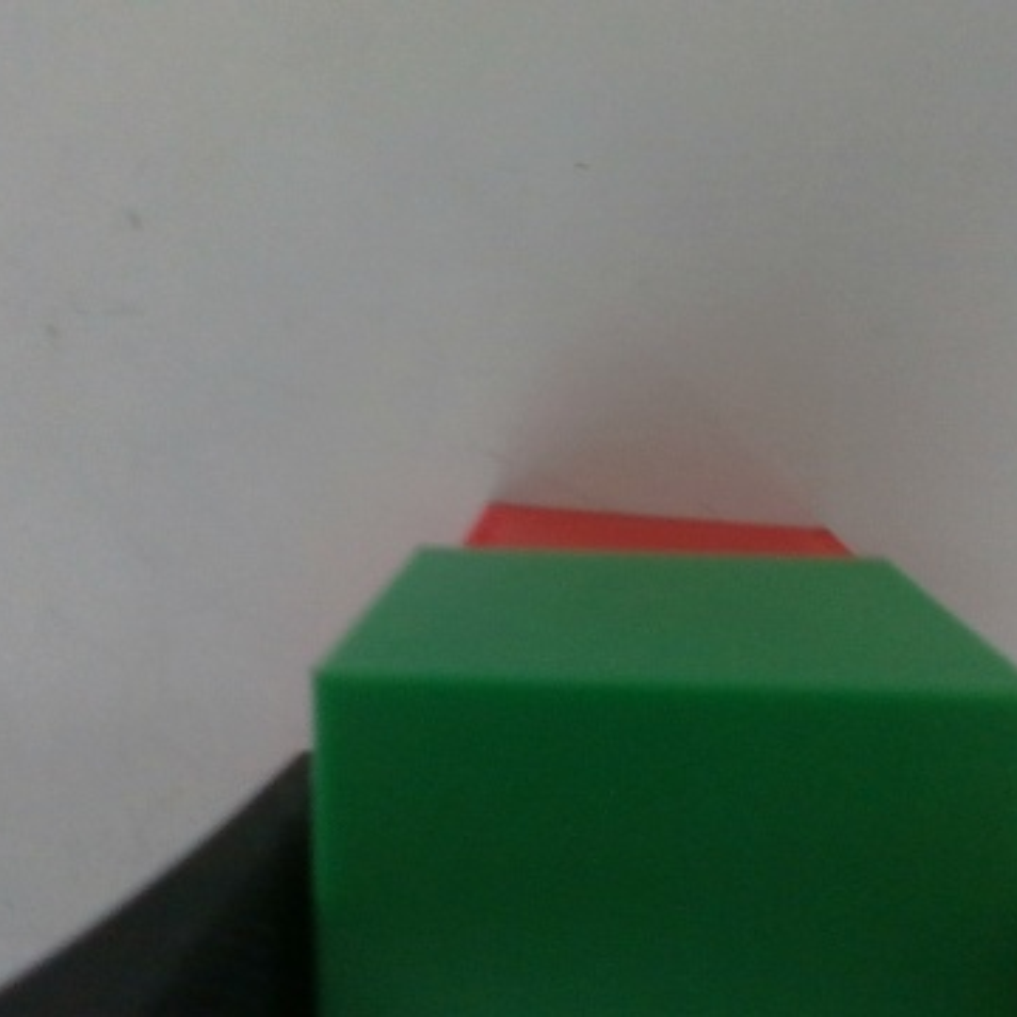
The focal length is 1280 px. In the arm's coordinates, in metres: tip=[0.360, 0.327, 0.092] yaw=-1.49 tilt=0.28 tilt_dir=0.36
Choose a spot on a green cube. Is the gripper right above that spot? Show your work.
Green cube: at (676, 823)
Where the gripper would land: (645, 849)
Gap right in the picture ~ 0.003 m
Gap up in the picture ~ 0.012 m
Picture right, in the arm's axes = (cos(yaw), sin(yaw)) = (cos(-1.49), sin(-1.49)) = (0.081, -0.997)
Picture up, in the arm's axes = (-sin(yaw), cos(yaw)) = (0.997, 0.081)
Move = gap right * picture right + gap up * picture up = 0.003 * (0.081, -0.997) + 0.012 * (0.997, 0.081) = (0.012, -0.002) m
New position = tip + move = (0.360, 0.327) + (0.012, -0.002) = (0.372, 0.325) m
Distance to move = sqrt(0.012**2 + (-0.002)**2) = 0.012 m
Lined up (within 0.02 m)? 0.012 < 0.02, so yes
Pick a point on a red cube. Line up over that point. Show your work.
Red cube: at (653, 532)
Where the gripper would land: (645, 849)
Gap right in the picture ~ -0.001 m
Gap up in the picture ~ 0.023 m
Picture right, in the arm's axes = (cos(yaw), sin(yaw)) = (cos(-1.49), sin(-1.49)) = (0.081, -0.997)
Picture up, in the arm's axes = (-sin(yaw), cos(yaw)) = (0.997, 0.081)
Move = gap right * picture right + gap up * picture up = -0.001 * (0.081, -0.997) + 0.023 * (0.997, 0.081) = (0.023, 0.003) m
New position = tip + move = (0.360, 0.327) + (0.023, 0.003) = (0.383, 0.330) m
Distance to move = sqrt(0.023**2 + 0.003**2) = 0.023 m
Lined up before the move (within 0.02 m)? 0.023 >= 0.02, so no
